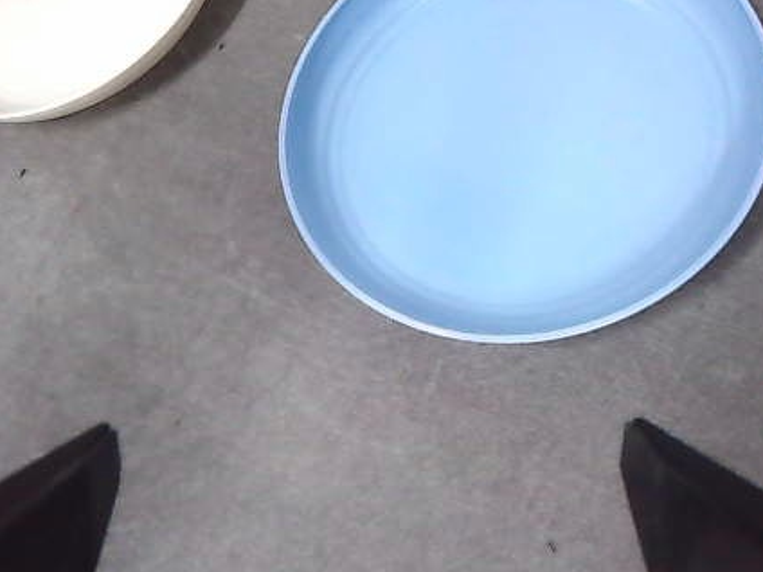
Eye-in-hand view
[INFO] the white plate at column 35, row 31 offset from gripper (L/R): 18.4 cm left
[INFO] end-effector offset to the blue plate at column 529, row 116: 6.9 cm right, 0.0 cm up, 24.5 cm forward
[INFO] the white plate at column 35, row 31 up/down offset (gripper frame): 2.4 cm up
